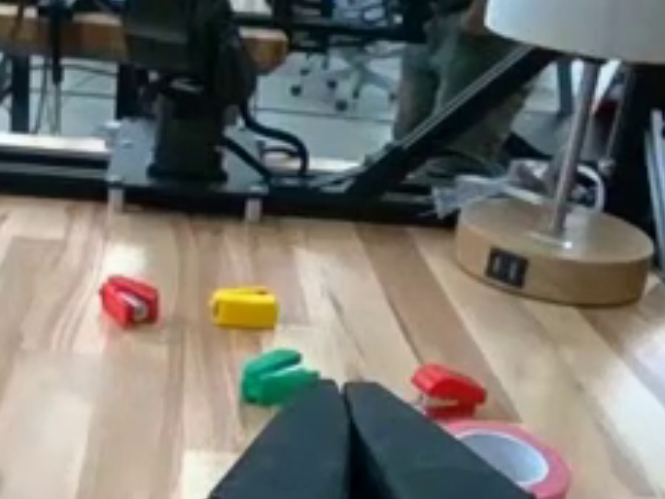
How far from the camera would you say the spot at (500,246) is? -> around 65.6 cm
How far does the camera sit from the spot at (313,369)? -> around 52.0 cm
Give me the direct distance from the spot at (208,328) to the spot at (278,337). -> around 4.2 cm
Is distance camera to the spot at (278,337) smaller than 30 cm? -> no
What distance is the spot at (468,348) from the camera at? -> around 57.2 cm
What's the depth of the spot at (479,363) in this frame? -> around 55.7 cm
